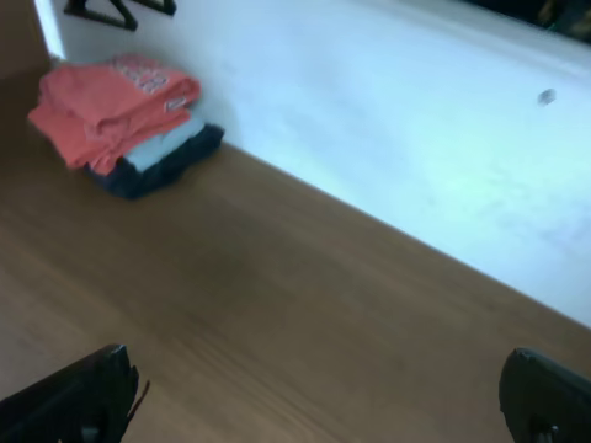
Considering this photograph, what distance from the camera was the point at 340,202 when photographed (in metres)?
0.821

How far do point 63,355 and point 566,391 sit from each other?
1.932 feet

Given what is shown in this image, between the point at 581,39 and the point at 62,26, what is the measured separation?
1.083m

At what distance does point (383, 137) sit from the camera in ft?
2.256

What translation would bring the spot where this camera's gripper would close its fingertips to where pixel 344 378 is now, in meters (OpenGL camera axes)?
(0.064, -0.185, -0.460)

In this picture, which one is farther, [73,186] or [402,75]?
[73,186]

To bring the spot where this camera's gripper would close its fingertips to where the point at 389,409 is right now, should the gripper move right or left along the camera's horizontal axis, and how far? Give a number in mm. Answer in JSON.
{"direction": "right", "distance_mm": 123}

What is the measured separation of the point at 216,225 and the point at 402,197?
13.52 inches

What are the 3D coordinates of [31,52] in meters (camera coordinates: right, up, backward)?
(-0.638, 0.411, -0.992)

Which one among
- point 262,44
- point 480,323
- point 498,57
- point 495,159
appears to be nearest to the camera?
point 498,57

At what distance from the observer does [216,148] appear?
2.838 ft

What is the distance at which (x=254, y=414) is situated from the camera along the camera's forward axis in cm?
50.6

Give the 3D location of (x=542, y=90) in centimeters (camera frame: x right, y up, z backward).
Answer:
(33.5, 17.8, -52.0)

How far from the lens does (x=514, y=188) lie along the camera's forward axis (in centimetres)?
61.2

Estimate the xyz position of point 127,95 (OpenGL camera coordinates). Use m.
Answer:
(-0.293, 0.221, -0.711)

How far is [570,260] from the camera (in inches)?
24.52

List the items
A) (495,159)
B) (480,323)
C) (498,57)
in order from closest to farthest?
(498,57) → (495,159) → (480,323)

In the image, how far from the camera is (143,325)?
0.569 m

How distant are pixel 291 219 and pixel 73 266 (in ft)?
1.200

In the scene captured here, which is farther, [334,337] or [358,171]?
[358,171]

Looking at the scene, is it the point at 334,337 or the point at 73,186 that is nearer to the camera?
the point at 334,337

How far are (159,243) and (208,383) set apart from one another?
25.6 centimetres

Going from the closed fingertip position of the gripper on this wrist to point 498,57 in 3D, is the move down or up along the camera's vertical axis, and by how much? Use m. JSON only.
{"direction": "up", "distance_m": 0.260}

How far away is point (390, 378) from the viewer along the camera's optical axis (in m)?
0.564

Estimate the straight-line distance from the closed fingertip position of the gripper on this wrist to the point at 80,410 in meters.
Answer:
0.049

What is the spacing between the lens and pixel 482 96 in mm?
566

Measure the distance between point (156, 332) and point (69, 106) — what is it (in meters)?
0.421
